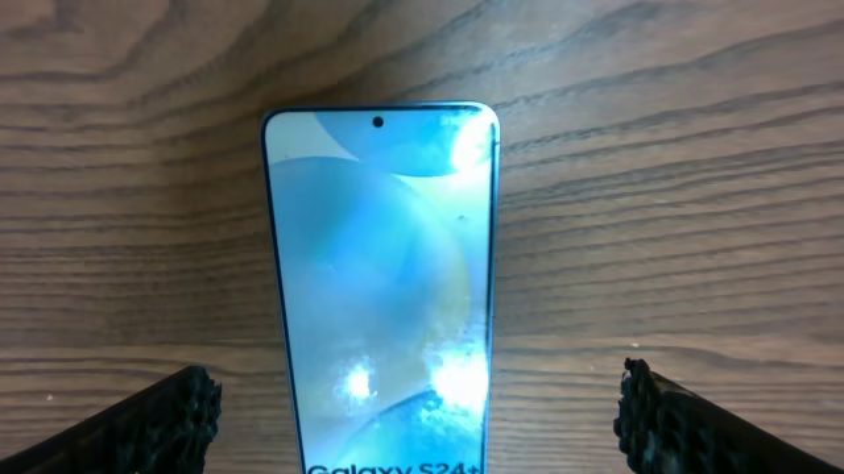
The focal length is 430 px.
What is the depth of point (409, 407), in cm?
16.3
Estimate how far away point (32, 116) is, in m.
0.138
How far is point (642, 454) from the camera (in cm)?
9.1
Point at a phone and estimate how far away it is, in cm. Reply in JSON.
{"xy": [383, 171], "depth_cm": 13.5}
